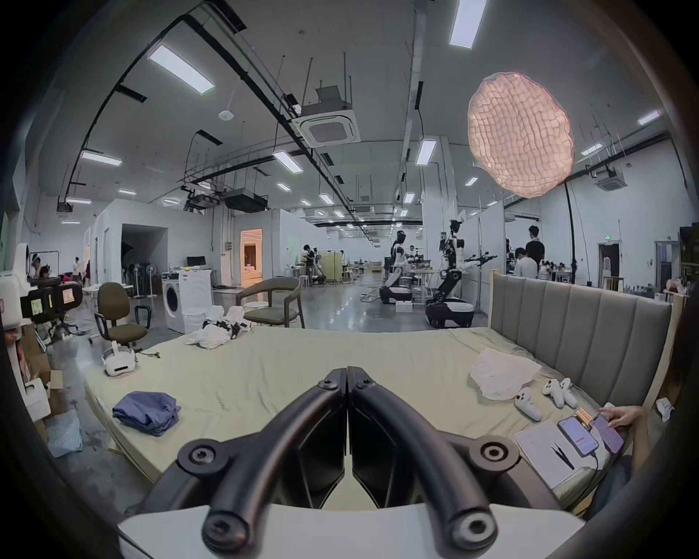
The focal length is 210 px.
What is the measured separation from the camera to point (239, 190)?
6033mm

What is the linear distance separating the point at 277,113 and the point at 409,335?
4.017 metres

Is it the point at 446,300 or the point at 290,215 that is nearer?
the point at 446,300

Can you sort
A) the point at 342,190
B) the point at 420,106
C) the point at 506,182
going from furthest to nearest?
the point at 342,190 → the point at 420,106 → the point at 506,182

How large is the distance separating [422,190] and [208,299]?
21.403 ft

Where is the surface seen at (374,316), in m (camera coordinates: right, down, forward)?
(0.421, 0.638, 3.534)

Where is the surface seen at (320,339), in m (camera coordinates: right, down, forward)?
(-0.169, 0.339, 1.144)

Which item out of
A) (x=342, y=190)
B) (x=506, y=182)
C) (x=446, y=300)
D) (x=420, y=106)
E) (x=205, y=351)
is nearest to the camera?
(x=205, y=351)

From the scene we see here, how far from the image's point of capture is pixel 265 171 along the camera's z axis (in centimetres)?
716.8

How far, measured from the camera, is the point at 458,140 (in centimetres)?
530.4

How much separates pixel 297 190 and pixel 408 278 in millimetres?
6149

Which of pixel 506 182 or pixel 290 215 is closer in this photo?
pixel 506 182

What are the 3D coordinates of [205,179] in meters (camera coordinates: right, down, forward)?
(-4.501, -3.145, 4.935)

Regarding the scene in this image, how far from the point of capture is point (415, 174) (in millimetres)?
6704

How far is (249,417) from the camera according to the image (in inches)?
18.22

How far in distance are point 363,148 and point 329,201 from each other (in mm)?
2508

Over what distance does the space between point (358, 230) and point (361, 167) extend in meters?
2.594

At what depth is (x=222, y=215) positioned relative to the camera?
6.892 m

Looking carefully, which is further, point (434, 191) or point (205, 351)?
point (434, 191)

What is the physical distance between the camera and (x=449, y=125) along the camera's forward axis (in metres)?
4.645

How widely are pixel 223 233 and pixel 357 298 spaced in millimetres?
5888

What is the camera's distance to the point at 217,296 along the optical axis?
18.843 feet

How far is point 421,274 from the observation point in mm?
4265
